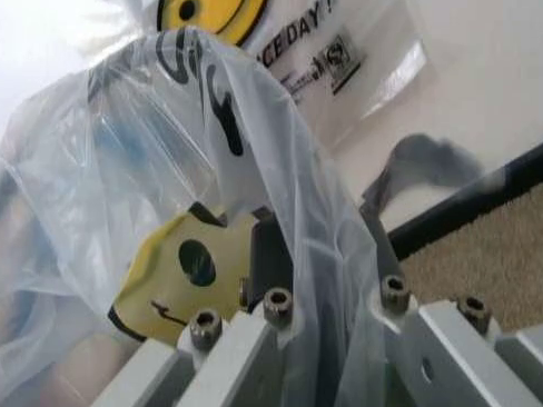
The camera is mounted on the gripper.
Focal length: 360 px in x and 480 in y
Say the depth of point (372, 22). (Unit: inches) 14.8in
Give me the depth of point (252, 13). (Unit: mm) 373mm
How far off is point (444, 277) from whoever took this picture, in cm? 52.2cm
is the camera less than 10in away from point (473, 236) No
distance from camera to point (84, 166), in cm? 16.1cm
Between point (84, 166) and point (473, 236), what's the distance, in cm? 52.0cm
